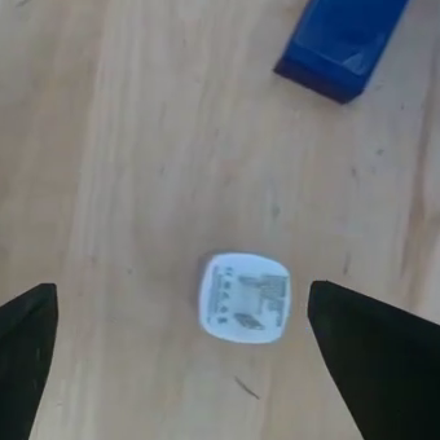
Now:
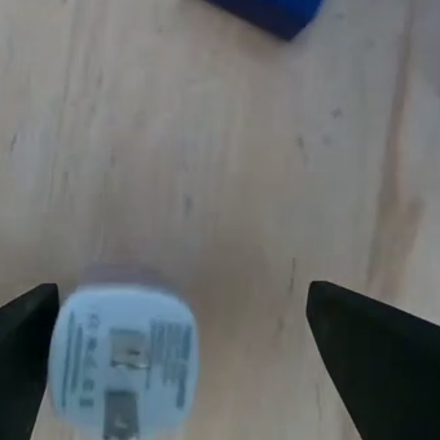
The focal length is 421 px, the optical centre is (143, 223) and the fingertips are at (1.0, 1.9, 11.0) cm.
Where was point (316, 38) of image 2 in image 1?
[364, 103]
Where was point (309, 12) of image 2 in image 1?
[360, 87]
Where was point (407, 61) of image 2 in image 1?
[429, 117]
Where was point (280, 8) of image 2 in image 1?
[339, 83]
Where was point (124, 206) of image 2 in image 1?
[232, 213]
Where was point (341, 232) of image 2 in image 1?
[381, 236]
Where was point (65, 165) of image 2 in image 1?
[194, 186]
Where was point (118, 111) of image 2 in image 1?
[229, 152]
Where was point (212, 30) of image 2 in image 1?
[293, 99]
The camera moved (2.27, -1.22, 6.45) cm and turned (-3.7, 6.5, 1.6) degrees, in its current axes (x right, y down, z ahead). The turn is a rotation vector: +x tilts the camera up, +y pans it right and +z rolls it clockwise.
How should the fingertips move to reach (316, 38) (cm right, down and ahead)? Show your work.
Same point in image 1: (364, 103)
Lens distortion: small
Corrected for the turn = (364, 103) rotated by (3.7, -6.5, -1.6) degrees = (306, 75)
Parallax in y = 75 - 38 = 37 px
Pixels from centre = 75 - 223 = -148 px
Depth = (focal length × move down - pixels from centre × move ahead) / parallax = (421 × (-1.22) - (-148) × 6.45) / 37 = (-513.62 - (-954.6)) / 37 = 440.98 / 37 = 11.9 cm
Right of the camera = (x - centre x) × depth / focal length = (316 - 143) × 11.9 / 421 = 4.9 cm
Down from the camera = (y - centre y) × depth / focal length = (38 - 223) × 11.9 / 421 = -5.2 cm
Offset = (right, down, depth) - fingertips = (4.9, -5.2, 11.9) - (1.0, 1.9, 11.0) = (3.9, -7.1, 0.9) cm
Would the fingertips close on that exact spot? no
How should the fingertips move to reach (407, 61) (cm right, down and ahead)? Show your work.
Same point in image 1: (429, 117)
Lens distortion: small
Corrected for the turn = (429, 117) rotated by (3.7, -6.5, -1.6) degrees = (365, 89)
Parallax in x = 365 - 407 = -42 px
Pixels from centre = 365 - 143 = 222 px
Depth = (focal length × move right - pixels from centre × move ahead) / parallax = (421 × 2.27 - 222 × 6.45) / (-42) = (955.67 - 1431.9) / (-42) = -476.23 / (-42) = 11.3 cm
Right of the camera = (x - centre x) × depth / focal length = (407 - 143) × 11.3 / 421 = 7.1 cm
Down from the camera = (y - centre y) × depth / focal length = (61 - 223) × 11.3 / 421 = -4.3 cm
Offset = (right, down, depth) - fingertips = (7.1, -4.3, 11.3) - (1.0, 1.9, 11.0) = (6.1, -6.2, 0.3) cm
Would the fingertips close on that exact spot? no
